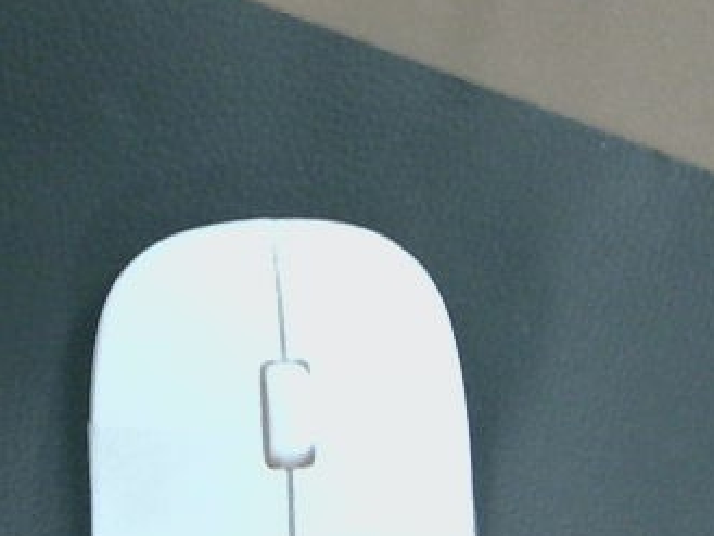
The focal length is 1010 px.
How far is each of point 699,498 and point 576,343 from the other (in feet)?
0.13

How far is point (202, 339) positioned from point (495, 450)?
6.0 centimetres

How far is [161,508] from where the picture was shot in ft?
0.49

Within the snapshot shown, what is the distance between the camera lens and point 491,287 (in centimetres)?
17.5

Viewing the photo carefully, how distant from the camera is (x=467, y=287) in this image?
0.17 metres

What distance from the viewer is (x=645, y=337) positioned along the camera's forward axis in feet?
0.60

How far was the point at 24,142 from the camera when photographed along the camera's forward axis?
152mm

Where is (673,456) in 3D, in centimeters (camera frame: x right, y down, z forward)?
(5.6, 3.4, 19.0)

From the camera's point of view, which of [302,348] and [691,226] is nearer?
[302,348]

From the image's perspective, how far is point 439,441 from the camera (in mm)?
160

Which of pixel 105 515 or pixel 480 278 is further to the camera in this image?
pixel 480 278

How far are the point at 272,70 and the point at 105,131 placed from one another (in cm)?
2.8

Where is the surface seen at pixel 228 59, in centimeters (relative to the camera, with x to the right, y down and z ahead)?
(-2.0, -3.3, 15.7)

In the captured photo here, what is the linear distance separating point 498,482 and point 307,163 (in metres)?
0.07

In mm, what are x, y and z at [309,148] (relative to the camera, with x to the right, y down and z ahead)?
(-8, -19, 163)

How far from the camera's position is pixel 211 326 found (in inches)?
5.95

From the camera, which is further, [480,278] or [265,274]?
[480,278]

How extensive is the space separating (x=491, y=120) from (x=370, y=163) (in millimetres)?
22

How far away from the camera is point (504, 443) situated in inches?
7.18

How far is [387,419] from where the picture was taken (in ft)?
0.51

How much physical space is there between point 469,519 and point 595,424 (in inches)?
1.35
